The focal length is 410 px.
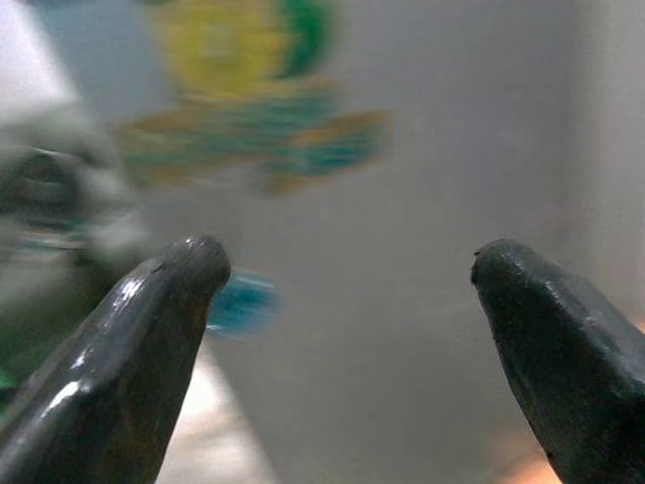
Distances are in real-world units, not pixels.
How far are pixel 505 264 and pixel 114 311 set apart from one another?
0.077m

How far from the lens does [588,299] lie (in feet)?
0.223

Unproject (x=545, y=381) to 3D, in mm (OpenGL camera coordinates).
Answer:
(40, -26, -73)

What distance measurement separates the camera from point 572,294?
0.226 ft

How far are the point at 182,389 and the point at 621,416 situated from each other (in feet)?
0.252

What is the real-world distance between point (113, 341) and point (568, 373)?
2.83 inches

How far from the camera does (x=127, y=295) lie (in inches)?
2.73

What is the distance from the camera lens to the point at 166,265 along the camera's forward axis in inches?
3.10

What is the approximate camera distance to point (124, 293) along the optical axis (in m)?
0.070

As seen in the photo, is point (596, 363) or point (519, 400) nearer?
point (596, 363)

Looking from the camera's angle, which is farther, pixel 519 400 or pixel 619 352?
pixel 519 400

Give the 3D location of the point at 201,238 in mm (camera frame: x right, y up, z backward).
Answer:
(-31, 0, -103)

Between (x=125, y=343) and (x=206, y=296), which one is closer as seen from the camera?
(x=125, y=343)

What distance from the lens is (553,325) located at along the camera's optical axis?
0.069 meters

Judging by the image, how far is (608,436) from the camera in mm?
60

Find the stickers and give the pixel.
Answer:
(252,122)

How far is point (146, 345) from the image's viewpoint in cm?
6.4
